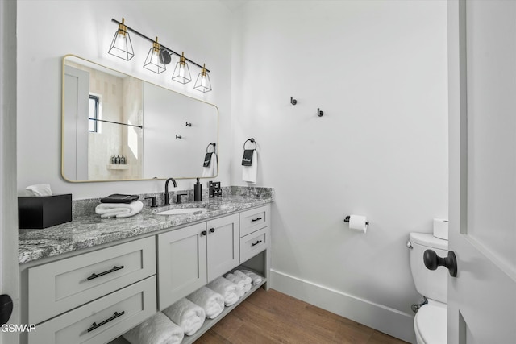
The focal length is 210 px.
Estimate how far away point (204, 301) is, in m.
1.57
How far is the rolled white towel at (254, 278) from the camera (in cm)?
203.0
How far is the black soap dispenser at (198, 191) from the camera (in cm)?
195.0
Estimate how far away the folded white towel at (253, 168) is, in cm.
219.9
